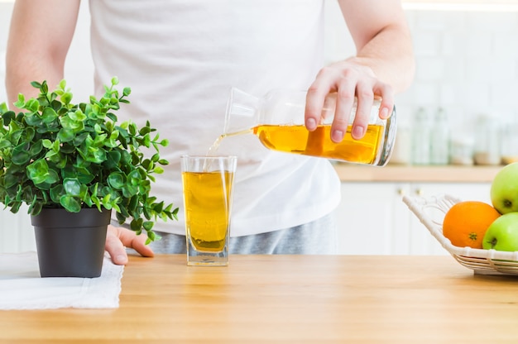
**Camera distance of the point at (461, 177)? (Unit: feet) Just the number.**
10.7

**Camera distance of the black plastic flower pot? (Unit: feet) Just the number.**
4.6

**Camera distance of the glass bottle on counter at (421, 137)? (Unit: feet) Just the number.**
11.9

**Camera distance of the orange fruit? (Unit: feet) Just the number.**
5.0

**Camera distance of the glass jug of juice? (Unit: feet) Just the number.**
5.1

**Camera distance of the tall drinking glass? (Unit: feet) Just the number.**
5.1

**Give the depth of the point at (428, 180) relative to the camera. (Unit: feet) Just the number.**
10.7

